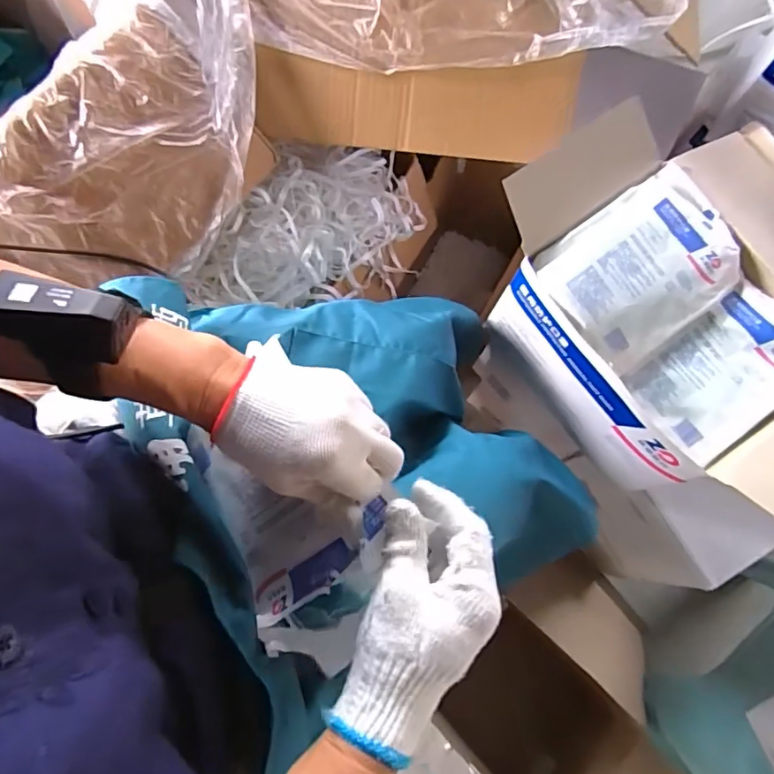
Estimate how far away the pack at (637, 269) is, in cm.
51.0
